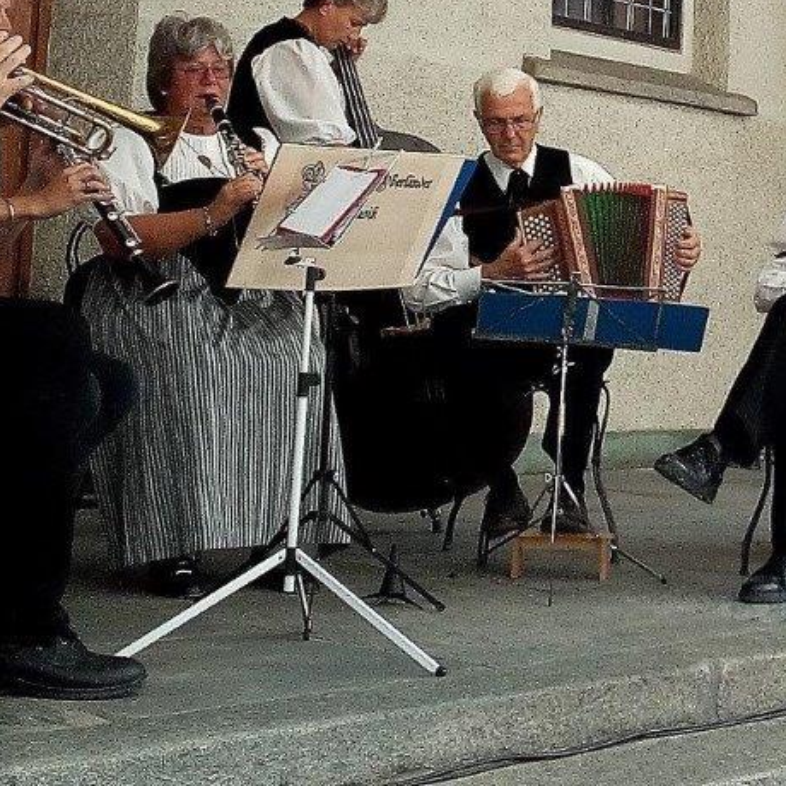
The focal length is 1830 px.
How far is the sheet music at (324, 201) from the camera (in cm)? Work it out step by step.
Edge pixels: (276, 233), (385, 170)
Actual size ≈ 27.3 cm
Apparent size = √((385 − 276)² + (233 − 170)²) = 126 px
Depth = focal length × actual size ÷ apparent size = 1830 × 27.3 ÷ 126 = 396.5 cm
